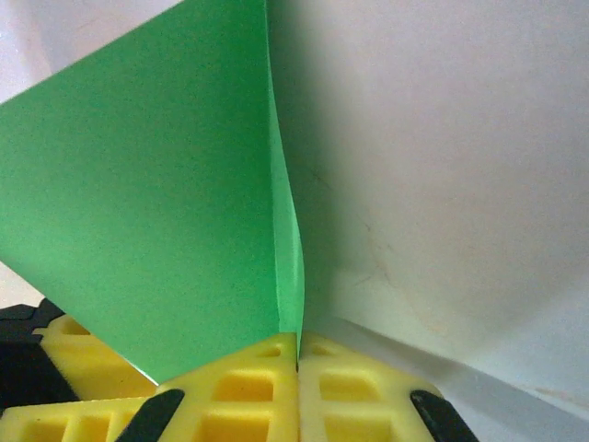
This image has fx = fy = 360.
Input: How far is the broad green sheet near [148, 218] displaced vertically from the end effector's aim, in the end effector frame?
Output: 0.03 metres up
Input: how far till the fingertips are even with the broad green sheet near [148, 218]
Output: Approximately 0.01 metres
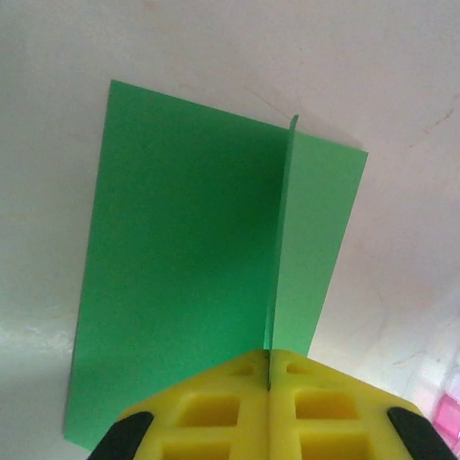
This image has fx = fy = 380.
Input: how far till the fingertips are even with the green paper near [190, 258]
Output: Approximately 0.03 metres
